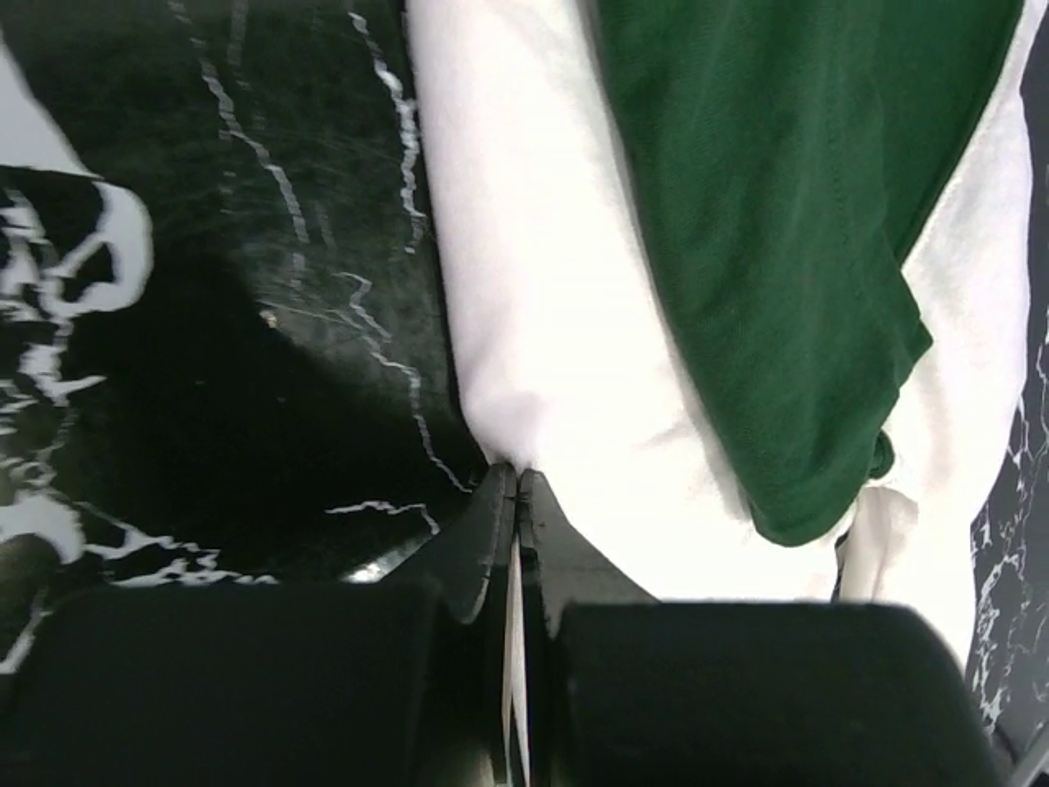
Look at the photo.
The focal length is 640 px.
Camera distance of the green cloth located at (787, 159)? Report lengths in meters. Looks like 0.150 metres.
